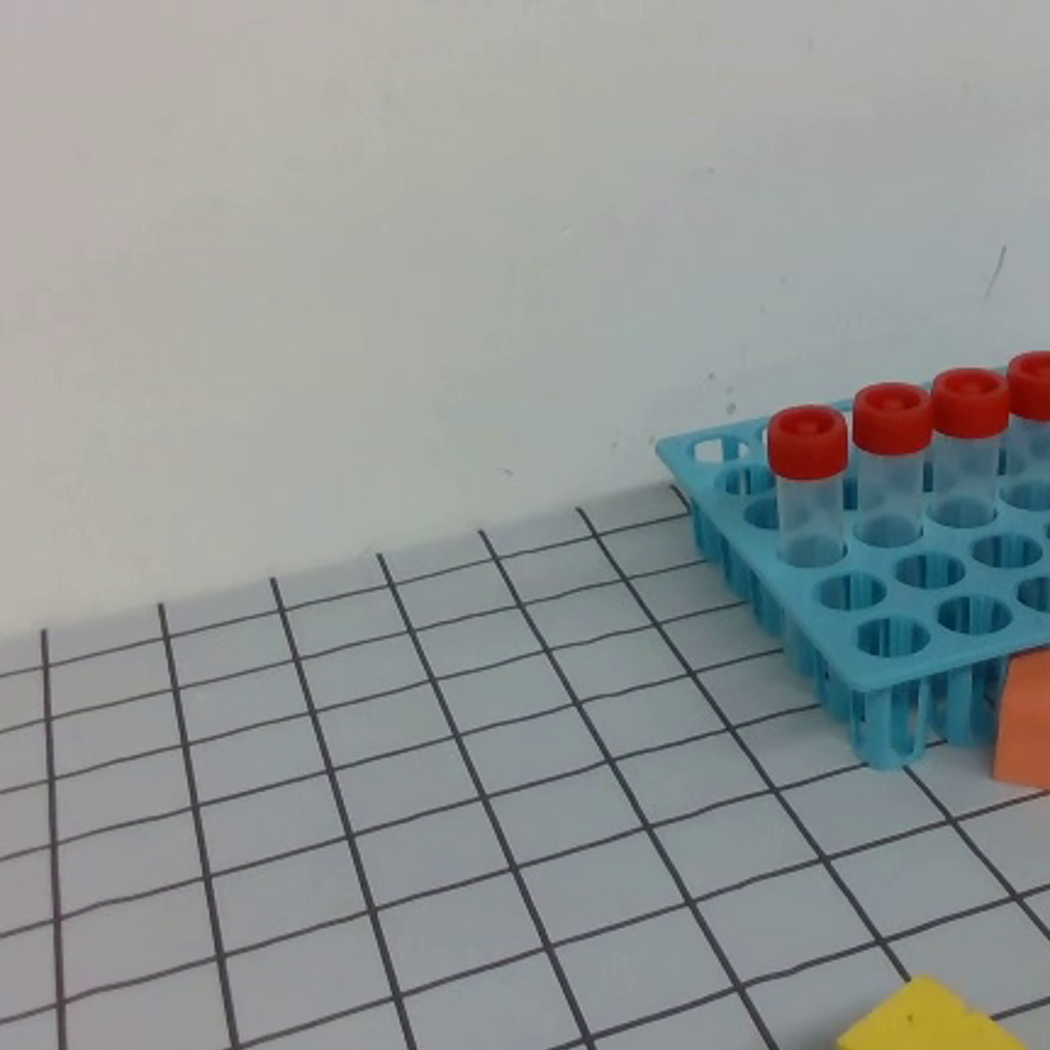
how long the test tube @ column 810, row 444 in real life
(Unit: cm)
5.7
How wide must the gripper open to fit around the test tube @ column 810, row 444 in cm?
2.3
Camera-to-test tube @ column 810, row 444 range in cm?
51.7
